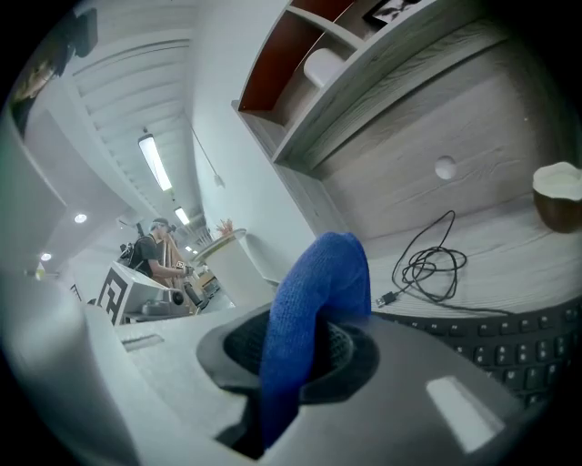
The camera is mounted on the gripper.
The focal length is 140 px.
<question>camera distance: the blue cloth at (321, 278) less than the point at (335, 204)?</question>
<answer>yes</answer>
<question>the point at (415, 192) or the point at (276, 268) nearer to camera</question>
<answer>the point at (415, 192)</answer>
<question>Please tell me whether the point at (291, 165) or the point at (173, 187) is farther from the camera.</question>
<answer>the point at (173, 187)</answer>
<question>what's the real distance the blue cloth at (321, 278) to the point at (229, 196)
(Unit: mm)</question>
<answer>1398 millimetres</answer>
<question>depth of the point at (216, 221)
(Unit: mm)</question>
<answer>2452 millimetres</answer>
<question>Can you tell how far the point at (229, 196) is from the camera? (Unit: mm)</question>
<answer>1265 millimetres</answer>
